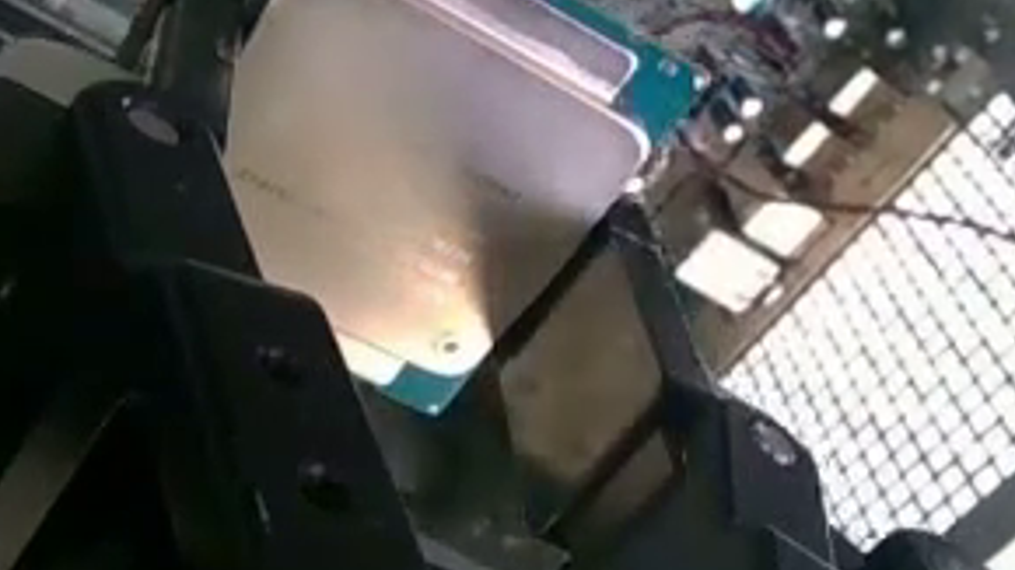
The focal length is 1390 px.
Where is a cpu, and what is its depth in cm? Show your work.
Position in the image: (425, 152)
Opposite edges: (244, 47), (573, 252)
Apparent span = sqrt((573 - 244)**2 + (252 - 47)**2) = 388 px
Real span ~ 4.1 cm
Distance = focal length * real span / apparent span = 1390 * 4.1 / 388 = 14.7 cm
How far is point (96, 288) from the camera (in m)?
0.09
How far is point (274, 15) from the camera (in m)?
0.13
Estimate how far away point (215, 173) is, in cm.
10.9
